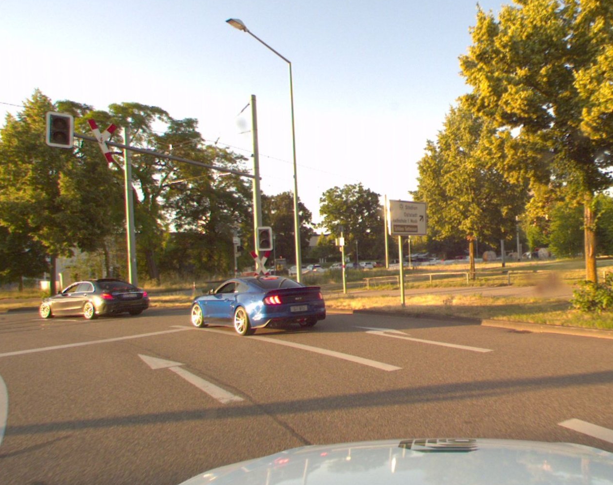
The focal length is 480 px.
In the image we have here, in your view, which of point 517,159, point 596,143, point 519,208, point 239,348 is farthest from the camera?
point 519,208

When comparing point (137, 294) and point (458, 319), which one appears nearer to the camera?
point (458, 319)

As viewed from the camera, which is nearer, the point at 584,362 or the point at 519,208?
the point at 584,362

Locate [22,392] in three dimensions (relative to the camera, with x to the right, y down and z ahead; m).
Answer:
(-3.50, 1.94, 7.32)

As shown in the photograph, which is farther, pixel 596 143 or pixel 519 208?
pixel 519 208

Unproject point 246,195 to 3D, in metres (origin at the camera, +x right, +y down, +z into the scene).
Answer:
(-4.96, -4.40, 48.36)

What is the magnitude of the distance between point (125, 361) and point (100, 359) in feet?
2.16

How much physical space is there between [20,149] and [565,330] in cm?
2855

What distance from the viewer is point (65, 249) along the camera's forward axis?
30.4m

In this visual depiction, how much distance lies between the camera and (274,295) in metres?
10.8

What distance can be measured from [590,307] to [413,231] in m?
6.35

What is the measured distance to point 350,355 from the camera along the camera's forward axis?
7.90m

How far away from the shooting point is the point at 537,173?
1205cm

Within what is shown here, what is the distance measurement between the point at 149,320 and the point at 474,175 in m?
15.8

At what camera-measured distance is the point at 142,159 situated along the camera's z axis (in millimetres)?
37136

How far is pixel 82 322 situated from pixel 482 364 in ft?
50.5

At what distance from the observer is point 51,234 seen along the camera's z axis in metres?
30.0

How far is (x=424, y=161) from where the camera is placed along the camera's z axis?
81.9 feet

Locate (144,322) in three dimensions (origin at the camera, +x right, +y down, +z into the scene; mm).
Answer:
(-4760, 2501, 16779)

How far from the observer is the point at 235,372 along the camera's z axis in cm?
740

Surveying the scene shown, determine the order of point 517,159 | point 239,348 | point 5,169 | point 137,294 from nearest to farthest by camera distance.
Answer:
point 239,348 < point 517,159 < point 137,294 < point 5,169

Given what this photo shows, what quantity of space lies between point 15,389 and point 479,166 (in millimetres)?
10875

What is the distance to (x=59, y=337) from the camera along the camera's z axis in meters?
13.7
